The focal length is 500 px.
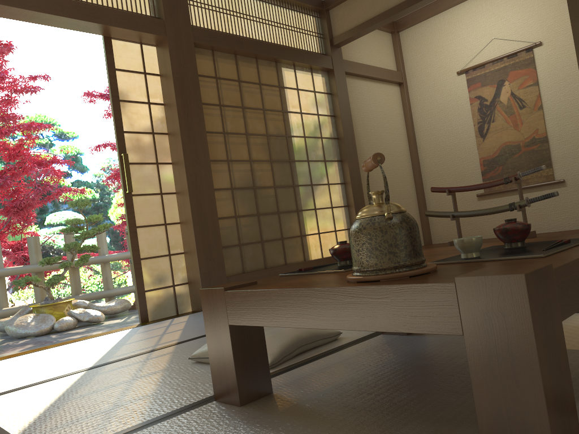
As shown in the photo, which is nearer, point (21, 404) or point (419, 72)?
point (21, 404)

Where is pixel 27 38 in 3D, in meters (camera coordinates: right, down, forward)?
(-4.94, -3.37, 9.47)

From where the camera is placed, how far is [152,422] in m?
1.43

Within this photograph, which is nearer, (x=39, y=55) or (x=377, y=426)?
(x=377, y=426)

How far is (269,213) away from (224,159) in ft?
2.19

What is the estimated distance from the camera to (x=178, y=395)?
168 centimetres

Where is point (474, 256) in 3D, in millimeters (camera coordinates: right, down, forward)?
(486, 105, 1315)

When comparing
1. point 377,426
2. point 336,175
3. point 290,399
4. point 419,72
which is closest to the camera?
point 377,426

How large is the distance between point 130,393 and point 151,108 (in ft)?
9.27

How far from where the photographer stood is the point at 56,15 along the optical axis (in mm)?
3468

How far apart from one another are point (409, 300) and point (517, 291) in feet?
0.72

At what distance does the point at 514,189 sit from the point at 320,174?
7.19ft

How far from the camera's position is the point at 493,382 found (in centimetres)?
90

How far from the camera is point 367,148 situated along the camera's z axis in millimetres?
5822

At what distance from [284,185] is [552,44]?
10.4ft

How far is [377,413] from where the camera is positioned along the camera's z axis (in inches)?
49.5

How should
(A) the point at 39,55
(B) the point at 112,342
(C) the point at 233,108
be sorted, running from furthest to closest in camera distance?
(A) the point at 39,55, (C) the point at 233,108, (B) the point at 112,342

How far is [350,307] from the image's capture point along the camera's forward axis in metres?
1.13

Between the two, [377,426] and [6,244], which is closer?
[377,426]

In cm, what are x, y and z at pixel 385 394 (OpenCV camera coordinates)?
(27, 49, 139)

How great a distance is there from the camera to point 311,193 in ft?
16.8

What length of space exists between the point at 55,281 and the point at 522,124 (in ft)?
17.0

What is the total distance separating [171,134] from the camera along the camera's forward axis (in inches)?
162
